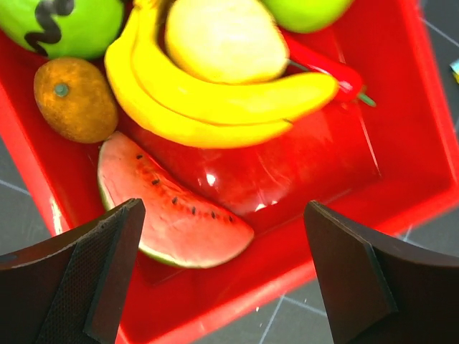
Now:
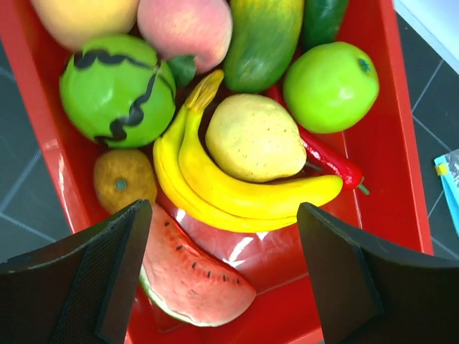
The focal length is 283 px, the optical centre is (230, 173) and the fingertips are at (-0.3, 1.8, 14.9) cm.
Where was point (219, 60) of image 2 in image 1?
out of view
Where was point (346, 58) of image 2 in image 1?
out of view
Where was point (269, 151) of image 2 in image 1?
[240, 45]
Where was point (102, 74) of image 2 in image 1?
out of view
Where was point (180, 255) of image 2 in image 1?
[157, 190]
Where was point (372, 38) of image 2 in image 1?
out of view
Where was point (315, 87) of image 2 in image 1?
out of view
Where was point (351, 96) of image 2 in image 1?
out of view
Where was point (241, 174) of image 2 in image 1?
[210, 75]
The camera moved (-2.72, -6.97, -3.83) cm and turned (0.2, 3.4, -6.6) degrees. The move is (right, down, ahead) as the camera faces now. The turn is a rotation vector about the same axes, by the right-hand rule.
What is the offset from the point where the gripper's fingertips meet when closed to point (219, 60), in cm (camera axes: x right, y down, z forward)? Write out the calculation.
In image 1: out of view, so can't triangulate
Estimated depth ≈ 23.2 cm
Right of the camera = (x - centre x) · depth / focal length = (219 - 230) · 23.2 / 283 = -0.9 cm
Down from the camera = (y - centre y) · depth / focal length = (60 - 173) · 23.2 / 283 = -9.3 cm
From the fingertips = (right, down, depth) - fingertips = (-0.9, -9.3, 23.2) - (-0.3, 1.8, 14.9) = (-0.6, -11.1, 8.3) cm
Is that point where the fingertips would close? no
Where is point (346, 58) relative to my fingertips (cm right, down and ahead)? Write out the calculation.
In image 1: out of view, so can't triangulate
Estimated depth ≈ 22.8 cm
Right of the camera ≈ 9.5 cm
Down from the camera ≈ -9.4 cm
From the fingertips = (right, down, depth) - fingertips = (9.5, -9.4, 22.8) - (-0.3, 1.8, 14.9) = (9.8, -11.2, 7.9) cm
Is that point where the fingertips would close? no
